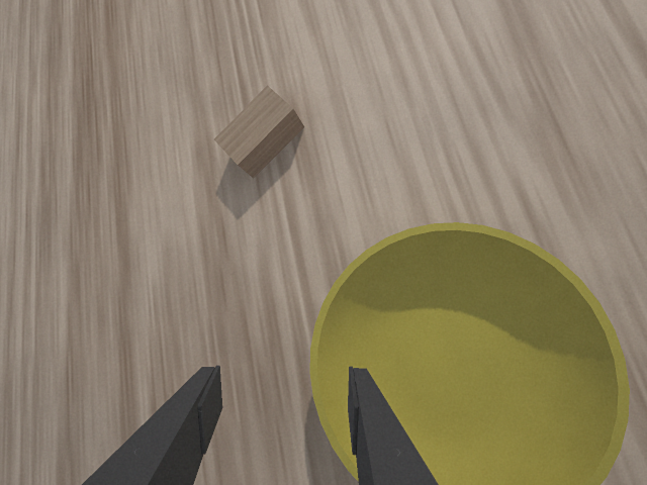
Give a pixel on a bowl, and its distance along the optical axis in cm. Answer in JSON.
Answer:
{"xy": [476, 358], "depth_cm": 14.8}

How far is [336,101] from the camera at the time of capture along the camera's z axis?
19.5cm

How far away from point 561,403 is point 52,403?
0.240 meters

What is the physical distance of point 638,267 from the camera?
143mm

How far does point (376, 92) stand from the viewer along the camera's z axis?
18.9cm

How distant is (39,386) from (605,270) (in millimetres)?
279

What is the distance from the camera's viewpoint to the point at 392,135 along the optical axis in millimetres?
182

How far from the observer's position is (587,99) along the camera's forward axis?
0.162m

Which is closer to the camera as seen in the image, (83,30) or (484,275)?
(484,275)

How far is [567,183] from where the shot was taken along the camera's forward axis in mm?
157

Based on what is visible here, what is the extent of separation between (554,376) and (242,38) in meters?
0.230

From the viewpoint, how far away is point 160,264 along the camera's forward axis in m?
0.201

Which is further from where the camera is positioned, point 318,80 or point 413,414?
point 318,80

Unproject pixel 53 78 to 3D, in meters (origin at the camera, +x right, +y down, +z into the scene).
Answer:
(-0.186, -0.113, 0.258)

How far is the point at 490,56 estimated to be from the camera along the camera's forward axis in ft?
0.583

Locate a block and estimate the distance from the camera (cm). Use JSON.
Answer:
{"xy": [260, 131], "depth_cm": 18.2}

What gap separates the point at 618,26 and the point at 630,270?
10.8cm

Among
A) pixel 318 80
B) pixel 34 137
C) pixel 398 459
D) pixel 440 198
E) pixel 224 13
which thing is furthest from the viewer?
pixel 34 137

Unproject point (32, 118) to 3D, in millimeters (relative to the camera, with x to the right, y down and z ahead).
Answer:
(-197, -84, 254)
